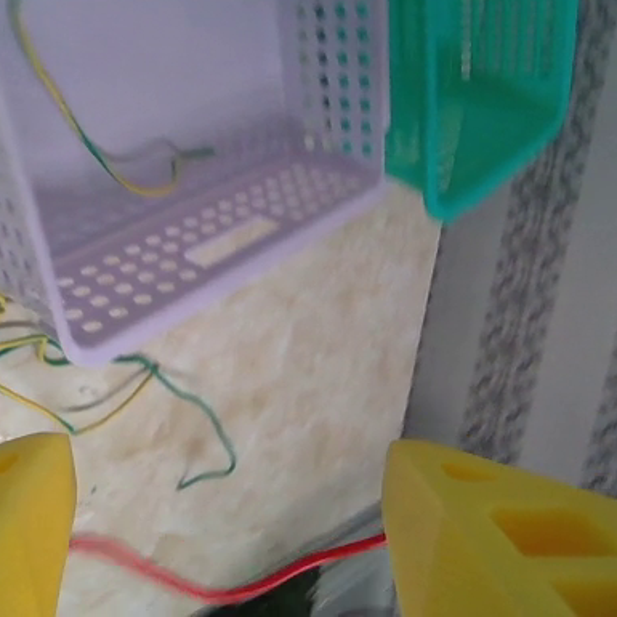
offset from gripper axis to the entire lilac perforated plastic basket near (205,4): 1 centimeter left, 3 centimeters up
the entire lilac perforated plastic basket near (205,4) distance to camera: 38 centimeters
